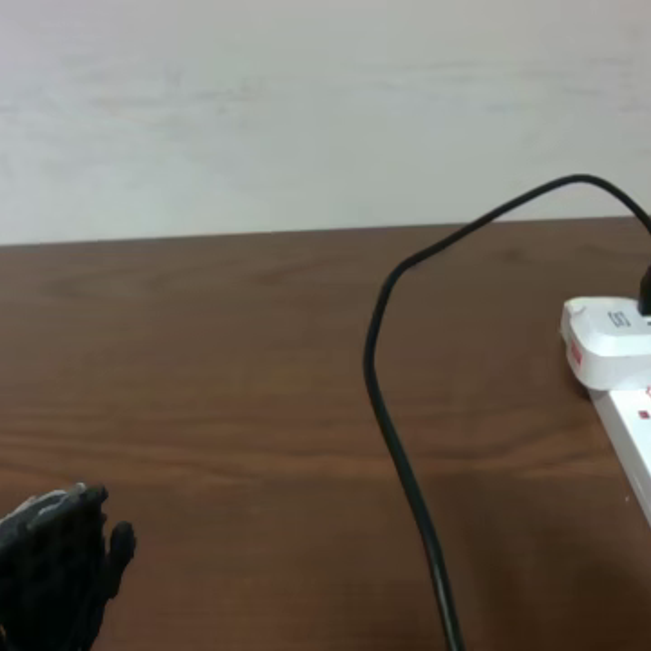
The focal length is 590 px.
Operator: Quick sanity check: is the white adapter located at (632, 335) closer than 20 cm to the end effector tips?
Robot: No.
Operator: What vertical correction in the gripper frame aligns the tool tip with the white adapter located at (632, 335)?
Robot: 7.1 cm down.
